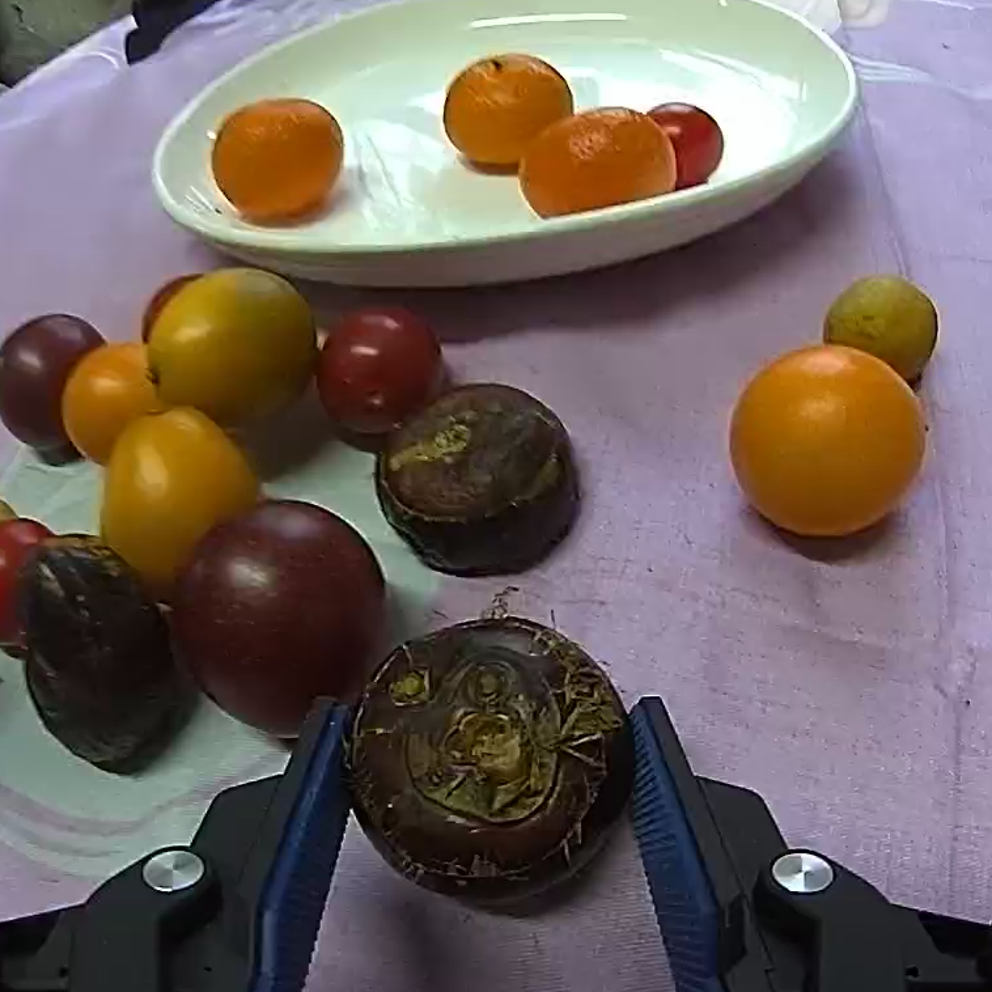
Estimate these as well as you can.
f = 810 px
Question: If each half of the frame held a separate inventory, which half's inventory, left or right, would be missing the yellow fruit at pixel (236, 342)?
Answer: right

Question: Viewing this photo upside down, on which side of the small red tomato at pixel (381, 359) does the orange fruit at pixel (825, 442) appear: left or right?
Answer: left

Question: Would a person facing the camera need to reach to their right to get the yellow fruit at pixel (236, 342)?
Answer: yes

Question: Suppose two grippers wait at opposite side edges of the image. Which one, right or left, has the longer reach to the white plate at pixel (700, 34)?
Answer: left

